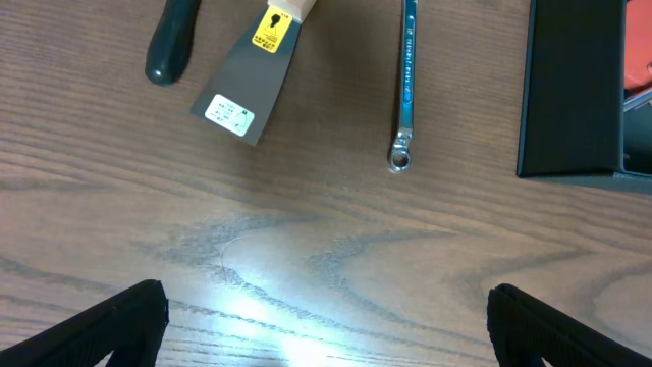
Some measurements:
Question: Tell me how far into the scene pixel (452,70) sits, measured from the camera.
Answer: 253 millimeters.

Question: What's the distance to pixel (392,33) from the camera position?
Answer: About 248 millimeters from the camera.

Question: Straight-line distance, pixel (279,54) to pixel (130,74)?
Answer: About 104 millimeters apart.

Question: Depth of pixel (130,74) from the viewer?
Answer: That's 227 millimeters.

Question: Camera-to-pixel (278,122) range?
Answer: 237 millimeters from the camera.

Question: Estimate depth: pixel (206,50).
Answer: It's 233 millimeters away.

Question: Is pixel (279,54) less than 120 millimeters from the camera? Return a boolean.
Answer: False

